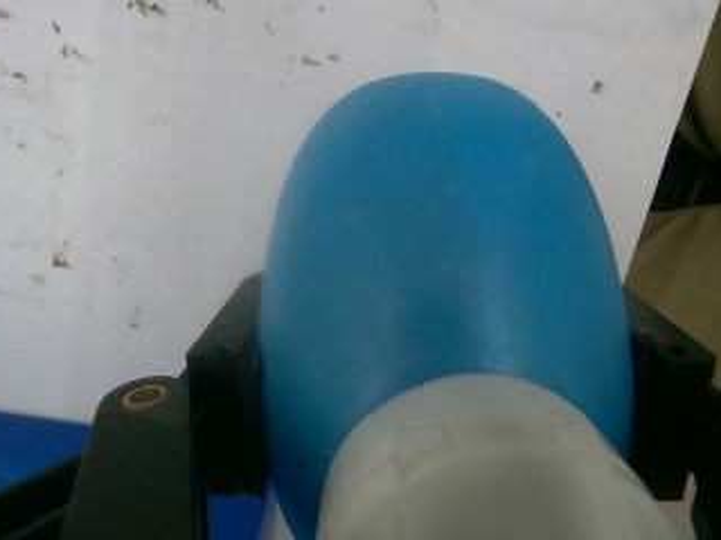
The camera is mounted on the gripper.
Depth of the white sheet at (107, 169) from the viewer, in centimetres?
Roughly 21.6 centimetres from the viewpoint.
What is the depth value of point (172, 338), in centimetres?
About 23.5 centimetres.
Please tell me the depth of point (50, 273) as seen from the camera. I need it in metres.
Estimated at 0.228 metres.
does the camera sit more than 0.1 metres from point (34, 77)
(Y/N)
Y
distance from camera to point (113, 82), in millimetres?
Close to 207 millimetres.
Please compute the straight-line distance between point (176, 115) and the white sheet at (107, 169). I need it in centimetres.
The distance is about 3.9 centimetres.
